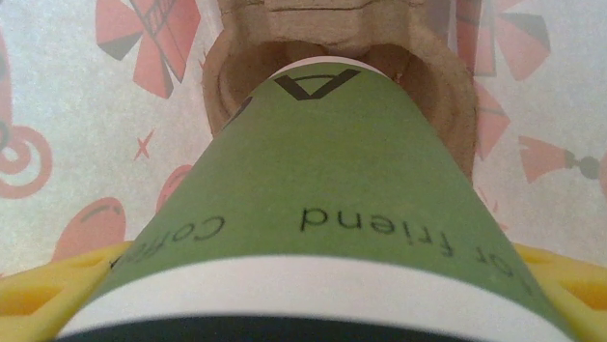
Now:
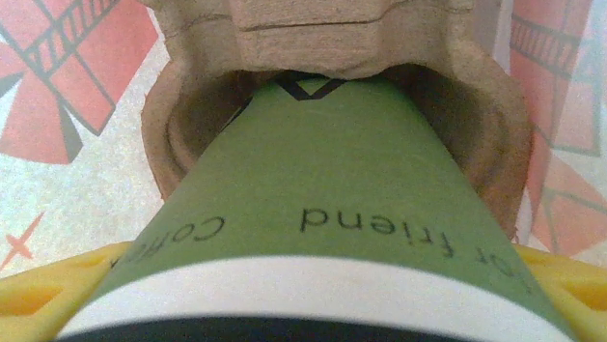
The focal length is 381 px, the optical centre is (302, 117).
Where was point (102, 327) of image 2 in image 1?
on the gripper
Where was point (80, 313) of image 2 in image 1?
on the gripper
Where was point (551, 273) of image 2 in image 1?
on the gripper
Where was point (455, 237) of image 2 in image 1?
on the gripper
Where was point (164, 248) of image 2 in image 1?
on the gripper
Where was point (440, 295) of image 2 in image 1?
on the gripper
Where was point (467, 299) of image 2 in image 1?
on the gripper
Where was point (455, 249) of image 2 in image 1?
on the gripper
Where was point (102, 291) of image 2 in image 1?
on the gripper
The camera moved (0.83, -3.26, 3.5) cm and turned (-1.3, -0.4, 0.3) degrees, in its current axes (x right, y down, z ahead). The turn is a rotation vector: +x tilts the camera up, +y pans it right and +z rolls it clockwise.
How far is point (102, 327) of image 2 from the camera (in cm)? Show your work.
Same point in image 1: it moves with the camera, so can't triangulate
Depth by eye ~ 5.0 cm
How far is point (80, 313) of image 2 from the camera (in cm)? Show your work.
Same point in image 1: it moves with the camera, so can't triangulate
Depth by eye ~ 5.8 cm
